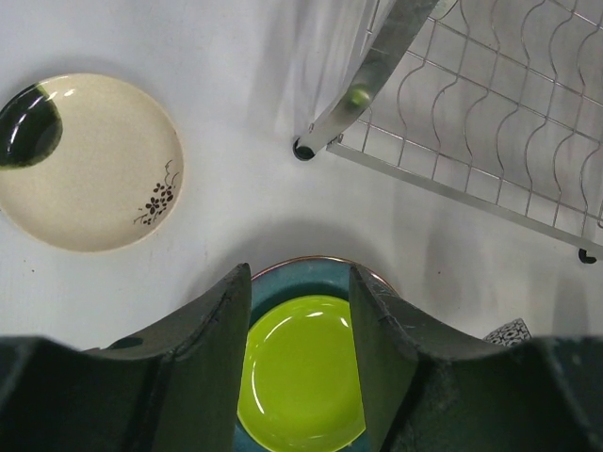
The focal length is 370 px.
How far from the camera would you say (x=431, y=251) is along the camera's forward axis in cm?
40.3

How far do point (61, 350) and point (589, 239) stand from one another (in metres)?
0.57

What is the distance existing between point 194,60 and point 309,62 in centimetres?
11.4

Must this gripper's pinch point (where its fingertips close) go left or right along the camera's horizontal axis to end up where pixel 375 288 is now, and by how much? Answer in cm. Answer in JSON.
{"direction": "right", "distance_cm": 2.4}

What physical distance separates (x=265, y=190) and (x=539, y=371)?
0.34 m

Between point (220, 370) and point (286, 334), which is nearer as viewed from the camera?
point (220, 370)

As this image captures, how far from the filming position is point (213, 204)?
348mm

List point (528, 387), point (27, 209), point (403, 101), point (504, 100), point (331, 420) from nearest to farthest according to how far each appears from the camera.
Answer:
1. point (528, 387)
2. point (27, 209)
3. point (331, 420)
4. point (403, 101)
5. point (504, 100)

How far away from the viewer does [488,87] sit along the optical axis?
16.69 inches

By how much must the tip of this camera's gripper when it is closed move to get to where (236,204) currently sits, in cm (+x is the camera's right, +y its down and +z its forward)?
(-6.3, -4.0, 20.4)

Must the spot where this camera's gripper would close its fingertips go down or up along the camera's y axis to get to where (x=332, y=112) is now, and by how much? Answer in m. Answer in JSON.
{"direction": "up", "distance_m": 0.099}

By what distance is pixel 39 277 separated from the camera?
1.021 ft

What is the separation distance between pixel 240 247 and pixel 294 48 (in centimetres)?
20.8

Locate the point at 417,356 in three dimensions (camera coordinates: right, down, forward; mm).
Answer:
(19, 21, 60)

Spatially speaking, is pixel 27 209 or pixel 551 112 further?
pixel 551 112

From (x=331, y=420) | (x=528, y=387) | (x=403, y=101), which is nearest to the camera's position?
(x=528, y=387)

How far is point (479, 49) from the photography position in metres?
0.42

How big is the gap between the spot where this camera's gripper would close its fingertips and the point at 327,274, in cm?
20.4

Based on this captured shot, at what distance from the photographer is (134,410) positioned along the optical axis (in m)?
0.05

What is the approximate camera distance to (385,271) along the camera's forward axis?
1.277 feet

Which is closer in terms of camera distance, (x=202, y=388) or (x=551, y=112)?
(x=202, y=388)

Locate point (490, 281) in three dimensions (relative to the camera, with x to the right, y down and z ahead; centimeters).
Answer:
(21.5, 6.3, 42.1)

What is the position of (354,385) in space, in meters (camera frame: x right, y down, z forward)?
(0.050, 0.159, 0.366)

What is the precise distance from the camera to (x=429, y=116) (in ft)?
1.33

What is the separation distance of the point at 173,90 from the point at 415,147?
0.26 metres

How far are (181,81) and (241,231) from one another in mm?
152

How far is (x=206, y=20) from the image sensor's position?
1.148 feet
